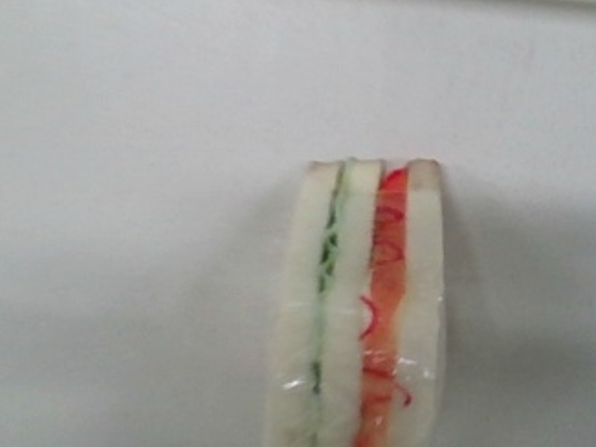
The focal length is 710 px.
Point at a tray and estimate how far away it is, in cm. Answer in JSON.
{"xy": [77, 165], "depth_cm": 27.1}
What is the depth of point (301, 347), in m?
0.205
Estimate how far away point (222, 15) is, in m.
0.251
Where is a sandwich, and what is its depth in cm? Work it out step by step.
Location: (356, 405)
Edge pixels: (265, 413), (433, 425)
Apparent size = sqrt((433 - 265)^2 + (425 - 413)^2) = 168 px
Actual size ≈ 4.9 cm
Depth = focal length * actual size / apparent size = 710 * 4.9 / 168 = 20.7 cm
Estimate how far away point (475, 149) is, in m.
0.252
